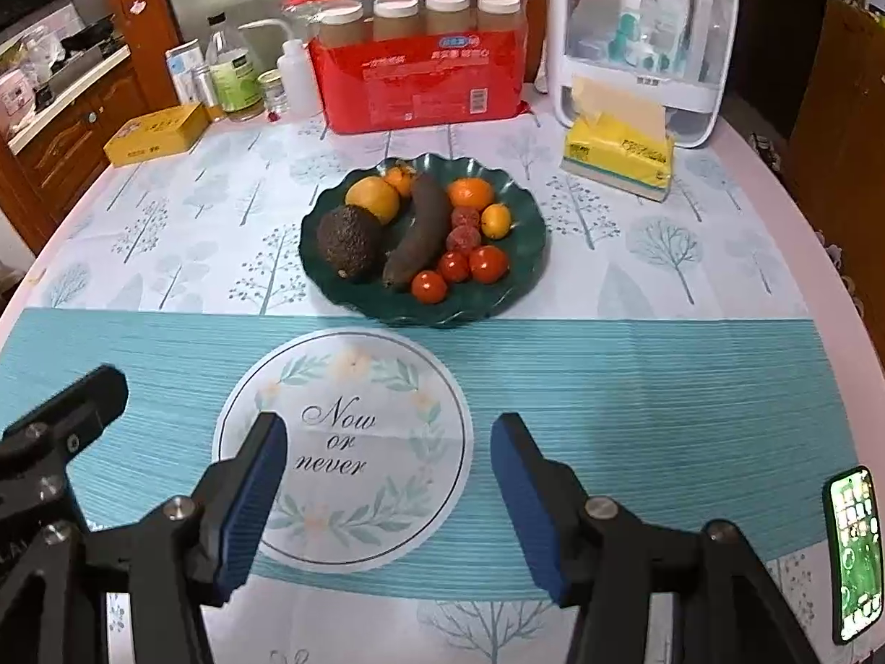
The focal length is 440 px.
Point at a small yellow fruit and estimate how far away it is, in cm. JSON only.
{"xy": [372, 194], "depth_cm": 42.7}
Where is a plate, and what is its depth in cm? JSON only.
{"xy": [468, 302], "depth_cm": 37.5}
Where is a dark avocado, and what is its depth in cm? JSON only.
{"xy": [348, 237], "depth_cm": 38.2}
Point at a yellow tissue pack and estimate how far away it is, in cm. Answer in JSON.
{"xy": [163, 133], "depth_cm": 62.9}
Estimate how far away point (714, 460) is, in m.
0.26
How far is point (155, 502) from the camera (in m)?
0.30
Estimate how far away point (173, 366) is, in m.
0.38
